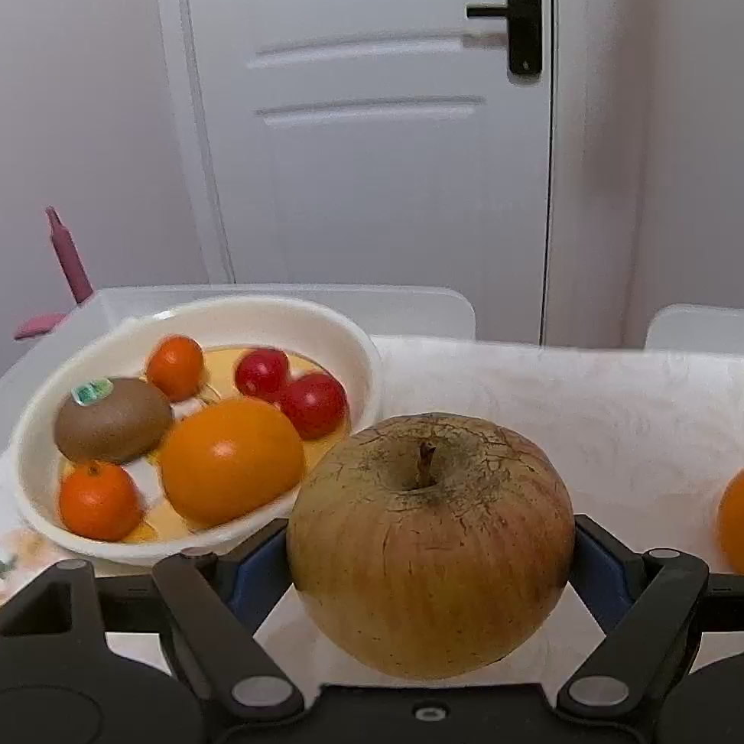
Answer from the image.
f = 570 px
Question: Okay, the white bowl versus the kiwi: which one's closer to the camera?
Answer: the kiwi

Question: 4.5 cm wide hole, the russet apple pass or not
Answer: no

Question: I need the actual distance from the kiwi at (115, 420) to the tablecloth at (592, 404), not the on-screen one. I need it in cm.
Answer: 24.7 cm

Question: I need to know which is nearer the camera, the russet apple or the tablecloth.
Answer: the russet apple

